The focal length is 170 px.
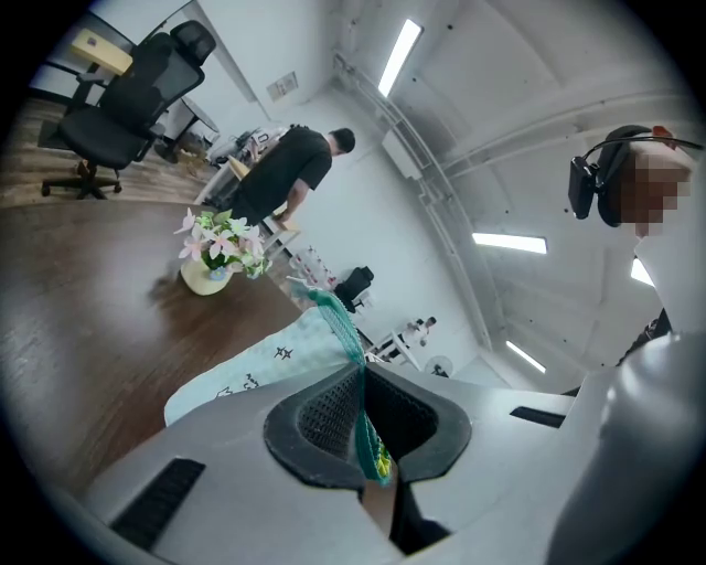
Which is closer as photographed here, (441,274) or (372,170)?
(372,170)

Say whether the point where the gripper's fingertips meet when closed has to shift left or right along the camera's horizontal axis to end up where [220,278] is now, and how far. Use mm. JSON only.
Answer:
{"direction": "left", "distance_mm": 310}

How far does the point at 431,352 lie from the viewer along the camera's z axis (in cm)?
441.5

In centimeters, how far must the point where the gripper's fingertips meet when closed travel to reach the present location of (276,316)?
50.9

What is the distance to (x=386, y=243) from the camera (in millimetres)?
3441

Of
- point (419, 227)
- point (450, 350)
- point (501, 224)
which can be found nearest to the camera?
point (501, 224)

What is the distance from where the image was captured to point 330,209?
10.212ft

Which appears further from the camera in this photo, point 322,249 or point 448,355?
point 448,355

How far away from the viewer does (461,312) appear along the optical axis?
421.8cm

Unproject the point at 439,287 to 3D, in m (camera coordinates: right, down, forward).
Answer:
(2.009, 0.145, 3.894)

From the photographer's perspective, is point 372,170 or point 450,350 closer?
point 372,170

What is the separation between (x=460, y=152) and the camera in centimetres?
200.0

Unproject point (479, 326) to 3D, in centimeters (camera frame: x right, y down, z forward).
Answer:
(359.0, 132.2, 425.2)

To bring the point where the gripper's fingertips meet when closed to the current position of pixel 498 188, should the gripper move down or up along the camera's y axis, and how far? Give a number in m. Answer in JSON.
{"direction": "up", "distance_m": 1.591}

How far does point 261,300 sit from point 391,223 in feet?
10.73

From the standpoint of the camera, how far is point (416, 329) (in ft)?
11.51

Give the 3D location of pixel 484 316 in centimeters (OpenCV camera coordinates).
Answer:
(369.0, 101.0, 415.5)

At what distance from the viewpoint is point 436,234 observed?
3536mm

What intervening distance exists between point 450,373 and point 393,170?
17.024 feet

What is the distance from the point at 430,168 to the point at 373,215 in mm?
1434

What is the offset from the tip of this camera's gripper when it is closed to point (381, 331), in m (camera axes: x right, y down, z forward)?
(0.552, 1.167, 3.851)

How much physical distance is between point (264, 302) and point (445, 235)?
3.49 m

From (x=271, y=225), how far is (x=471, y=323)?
5.83 m

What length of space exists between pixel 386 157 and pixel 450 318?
425.9 cm

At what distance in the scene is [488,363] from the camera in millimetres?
4160

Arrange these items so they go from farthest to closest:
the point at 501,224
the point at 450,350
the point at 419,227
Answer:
the point at 450,350 → the point at 419,227 → the point at 501,224

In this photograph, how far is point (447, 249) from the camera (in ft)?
10.96
